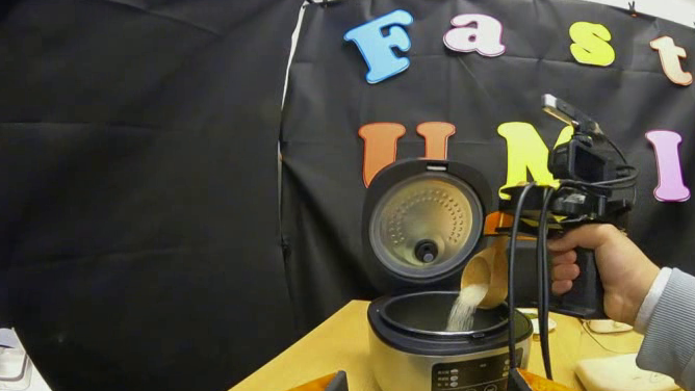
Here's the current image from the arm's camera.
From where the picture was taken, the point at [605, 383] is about 29 centimeters away.
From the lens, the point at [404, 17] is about 109 centimeters away.
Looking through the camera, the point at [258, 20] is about 101 centimeters away.
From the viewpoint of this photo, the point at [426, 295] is 51 centimeters away.
